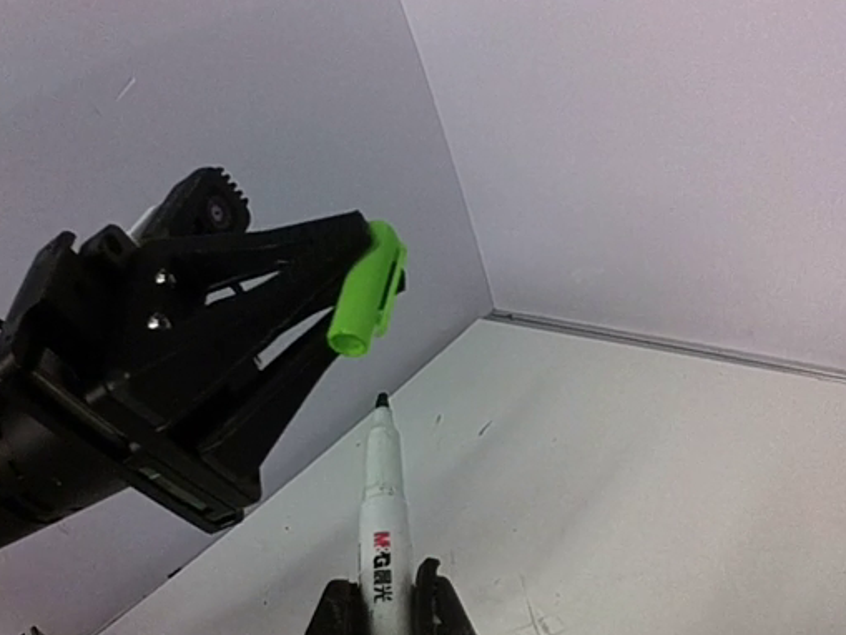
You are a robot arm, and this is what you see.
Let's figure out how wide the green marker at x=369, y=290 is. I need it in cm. 1.4 cm
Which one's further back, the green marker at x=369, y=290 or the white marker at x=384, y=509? the green marker
